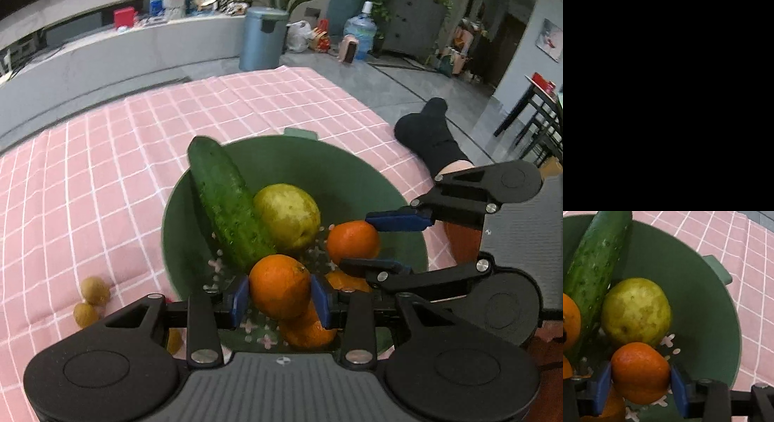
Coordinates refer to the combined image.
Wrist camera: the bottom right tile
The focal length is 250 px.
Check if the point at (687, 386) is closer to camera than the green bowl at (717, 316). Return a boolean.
true

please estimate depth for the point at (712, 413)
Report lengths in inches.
I'd say 3.1 in.

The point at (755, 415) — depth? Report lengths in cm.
Estimated at 8.1 cm.

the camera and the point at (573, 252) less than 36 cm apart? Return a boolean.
true

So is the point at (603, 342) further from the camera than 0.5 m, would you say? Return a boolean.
false

